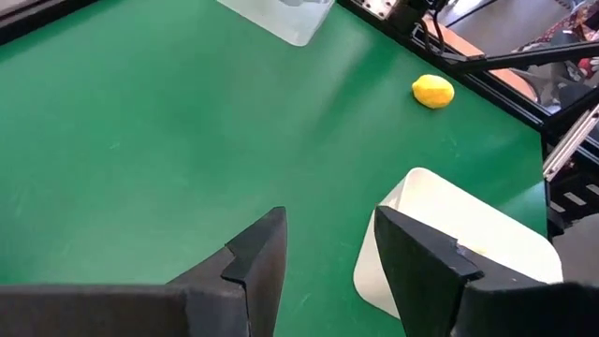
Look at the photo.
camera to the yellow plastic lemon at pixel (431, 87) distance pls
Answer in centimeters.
Close to 49.8 cm.
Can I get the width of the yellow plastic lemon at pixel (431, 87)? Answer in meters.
It measures about 0.067 m.
